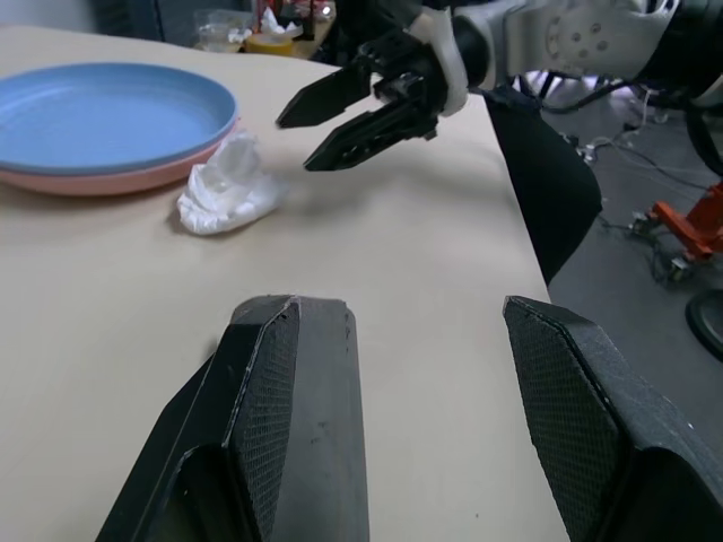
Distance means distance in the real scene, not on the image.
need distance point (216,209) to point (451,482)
Roughly 21.0cm
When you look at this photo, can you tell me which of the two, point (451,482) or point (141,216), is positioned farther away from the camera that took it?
Point (141,216)
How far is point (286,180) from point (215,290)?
Roughly 12.8cm
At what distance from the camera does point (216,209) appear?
Roughly 28.6cm
